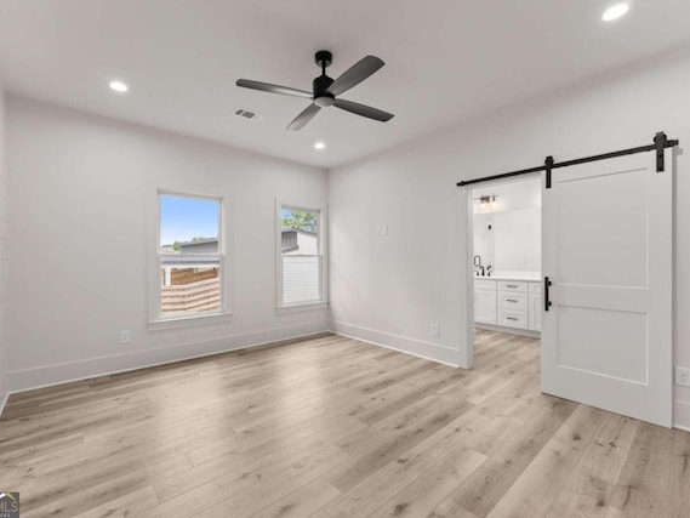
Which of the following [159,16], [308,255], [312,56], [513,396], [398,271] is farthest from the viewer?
[308,255]

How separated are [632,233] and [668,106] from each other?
996 mm

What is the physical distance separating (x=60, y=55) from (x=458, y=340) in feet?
15.2

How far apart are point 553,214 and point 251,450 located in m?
3.24

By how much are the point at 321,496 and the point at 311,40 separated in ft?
9.70

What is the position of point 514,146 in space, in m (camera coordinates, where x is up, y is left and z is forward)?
(1.17, -1.75, 3.49)

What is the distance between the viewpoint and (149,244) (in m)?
3.86

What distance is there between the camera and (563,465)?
82.7 inches

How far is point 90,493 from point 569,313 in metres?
3.80

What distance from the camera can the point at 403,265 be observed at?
4595mm

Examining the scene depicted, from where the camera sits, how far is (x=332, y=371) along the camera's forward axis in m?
3.73

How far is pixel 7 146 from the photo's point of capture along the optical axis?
2982mm

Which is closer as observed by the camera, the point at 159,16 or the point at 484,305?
the point at 159,16

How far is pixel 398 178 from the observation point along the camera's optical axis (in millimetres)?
4647

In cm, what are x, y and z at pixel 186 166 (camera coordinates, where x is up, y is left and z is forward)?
(120, 207, 417)

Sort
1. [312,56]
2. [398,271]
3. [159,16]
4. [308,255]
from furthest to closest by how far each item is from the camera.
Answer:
[308,255] → [398,271] → [312,56] → [159,16]

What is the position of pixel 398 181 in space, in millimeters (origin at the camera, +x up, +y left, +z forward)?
(1091, -736, 4647)

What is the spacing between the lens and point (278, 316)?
5068 millimetres

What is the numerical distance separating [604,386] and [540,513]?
173cm

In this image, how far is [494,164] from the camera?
3655 mm

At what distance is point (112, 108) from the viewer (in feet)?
11.0

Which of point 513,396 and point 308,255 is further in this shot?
point 308,255

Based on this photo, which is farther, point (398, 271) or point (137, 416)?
point (398, 271)
